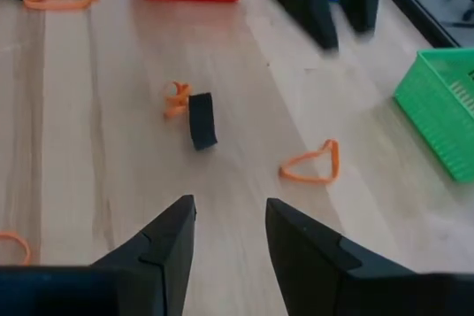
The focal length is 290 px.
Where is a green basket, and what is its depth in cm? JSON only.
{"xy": [440, 93], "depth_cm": 29.2}
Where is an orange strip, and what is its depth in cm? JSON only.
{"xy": [331, 144], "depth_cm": 28.9}
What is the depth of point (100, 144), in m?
0.24
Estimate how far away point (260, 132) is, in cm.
28.1
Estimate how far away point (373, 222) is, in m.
0.26
